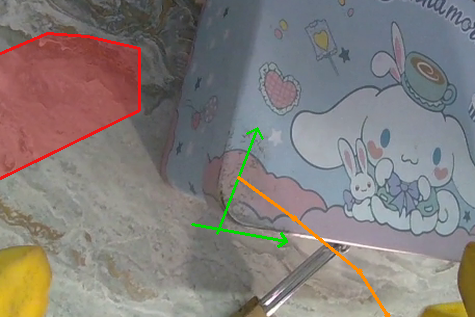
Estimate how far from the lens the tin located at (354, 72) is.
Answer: 0.166 metres.
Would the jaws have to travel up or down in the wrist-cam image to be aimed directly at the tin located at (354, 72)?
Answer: Up.
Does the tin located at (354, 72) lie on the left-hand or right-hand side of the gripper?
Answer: Right.
